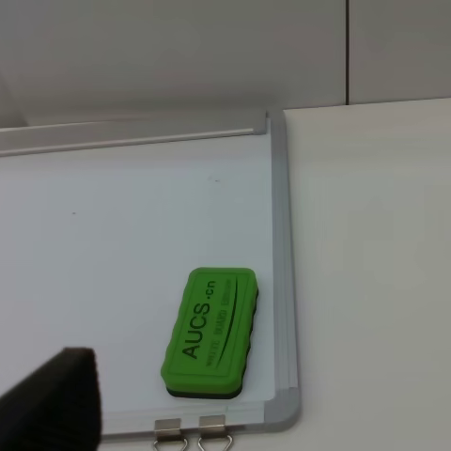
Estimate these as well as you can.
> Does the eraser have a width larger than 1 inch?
yes
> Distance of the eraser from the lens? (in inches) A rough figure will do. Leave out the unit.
17
